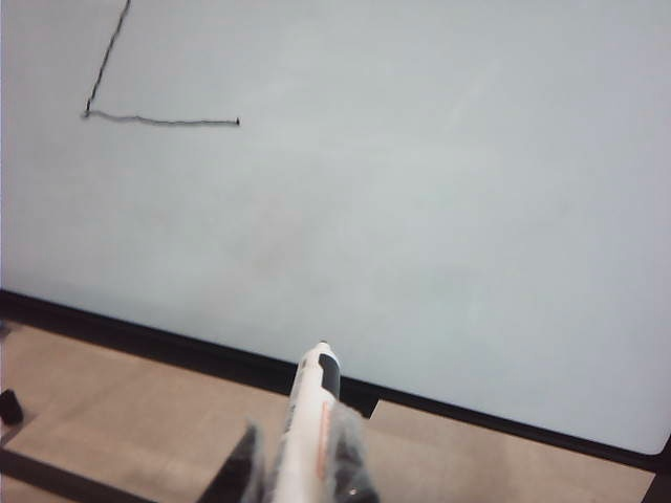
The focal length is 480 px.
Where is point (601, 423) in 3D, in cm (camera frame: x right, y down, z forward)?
(19.1, 12.8, 35.3)

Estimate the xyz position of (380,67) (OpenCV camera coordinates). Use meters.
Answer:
(0.024, -0.112, 0.293)

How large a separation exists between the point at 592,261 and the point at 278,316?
0.248 metres

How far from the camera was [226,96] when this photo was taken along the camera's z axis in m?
0.339

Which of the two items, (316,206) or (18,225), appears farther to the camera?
(18,225)

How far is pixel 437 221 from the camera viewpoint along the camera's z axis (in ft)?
1.066

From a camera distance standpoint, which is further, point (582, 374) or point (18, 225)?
point (18, 225)

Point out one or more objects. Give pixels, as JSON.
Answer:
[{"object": "pen", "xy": [310, 414]}]

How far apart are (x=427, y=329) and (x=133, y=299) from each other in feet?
0.961

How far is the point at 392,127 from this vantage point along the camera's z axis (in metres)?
0.306

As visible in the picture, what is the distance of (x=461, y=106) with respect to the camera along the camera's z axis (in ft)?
0.939

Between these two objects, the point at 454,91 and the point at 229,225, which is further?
the point at 229,225

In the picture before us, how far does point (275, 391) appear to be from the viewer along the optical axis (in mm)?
434

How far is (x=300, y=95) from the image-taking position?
31.9 centimetres

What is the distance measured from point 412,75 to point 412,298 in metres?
0.159

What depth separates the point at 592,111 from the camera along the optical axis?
264mm

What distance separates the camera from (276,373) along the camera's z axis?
0.439m

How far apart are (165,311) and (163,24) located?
0.259 meters
